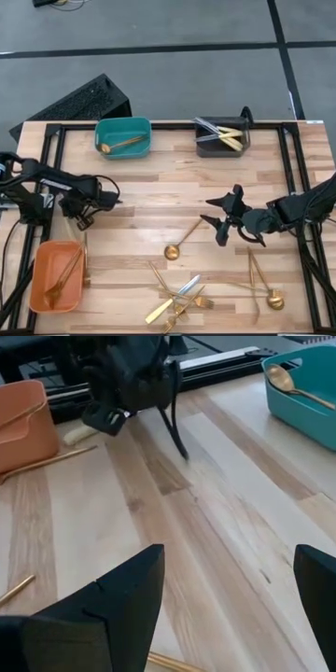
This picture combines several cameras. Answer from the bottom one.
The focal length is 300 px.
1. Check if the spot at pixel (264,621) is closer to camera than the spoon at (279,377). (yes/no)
Yes.
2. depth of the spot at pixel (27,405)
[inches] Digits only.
20.6
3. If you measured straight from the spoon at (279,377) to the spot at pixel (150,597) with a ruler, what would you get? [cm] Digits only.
46.4
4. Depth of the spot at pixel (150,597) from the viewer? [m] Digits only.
0.088
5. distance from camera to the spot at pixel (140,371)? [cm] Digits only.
33.6
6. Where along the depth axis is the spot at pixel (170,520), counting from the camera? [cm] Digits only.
34.4
